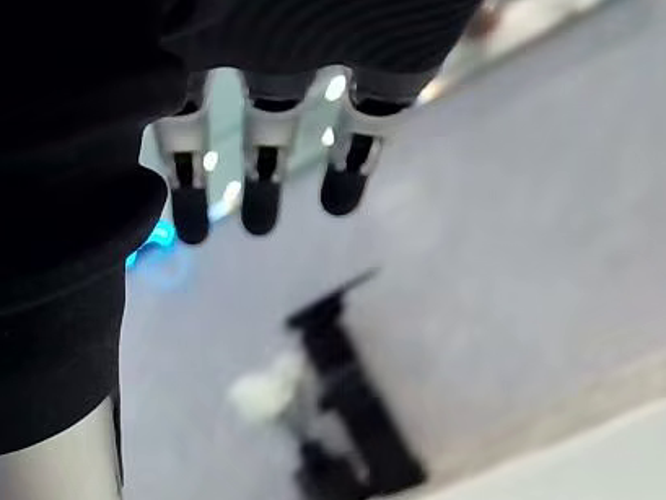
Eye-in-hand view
Between the spot at column 282, row 391 and the spot at column 98, row 277, what's the distance (mm)? Number only.
446
please estimate depth for the spot at column 111, row 425
Give it in mm. Number only.
82
Does the spot at column 150, row 341 lie farther from the camera than the spot at column 416, row 5?
Yes
What distance separates the spot at column 155, row 479 from the camera (mm)? Number only.
491
Range to the spot at column 98, row 277 (mm)? Number only.
64
